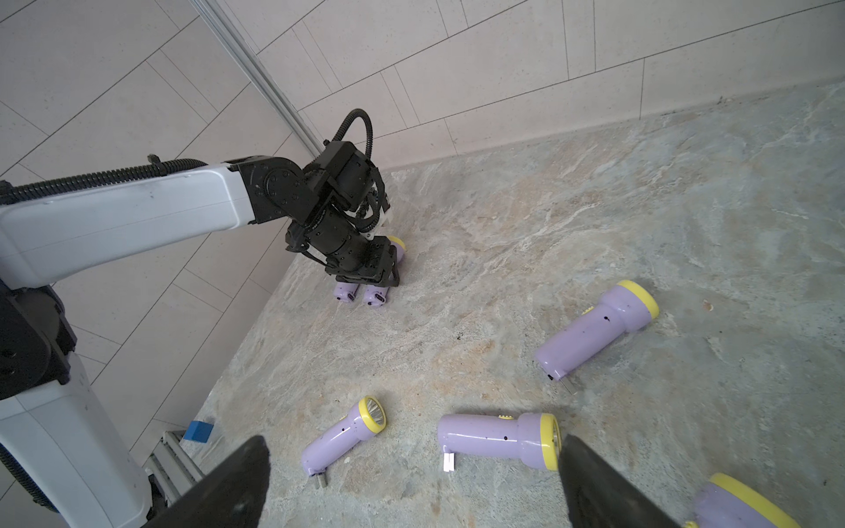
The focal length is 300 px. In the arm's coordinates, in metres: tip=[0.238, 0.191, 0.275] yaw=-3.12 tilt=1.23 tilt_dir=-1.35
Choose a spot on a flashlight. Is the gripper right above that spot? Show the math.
Flashlight: pixel (497, 441)
Going straight down, the gripper lands at: (551, 521)
Gap right in the picture ≈ -0.029 m
Gap up in the picture ≈ 0.058 m
Picture right, in the arm's axes = (cos(yaw), sin(yaw)) = (cos(-3.12), sin(-3.12)) = (-1.000, -0.022)
Picture up, in the arm's axes = (-sin(yaw), cos(yaw)) = (0.022, -1.000)
Move = gap right × picture right + gap up × picture up = -0.029 × (-1.000, -0.022) + 0.058 × (0.022, -1.000) = (0.030, -0.057) m
New position = tip + move = (0.238, 0.191) + (0.030, -0.057) = (0.268, 0.134) m
Length of the move = √(0.030² + (-0.057)²) = 0.064 m
Lined up (within 0.02 m)? 0.064 ≥ 0.02, so no
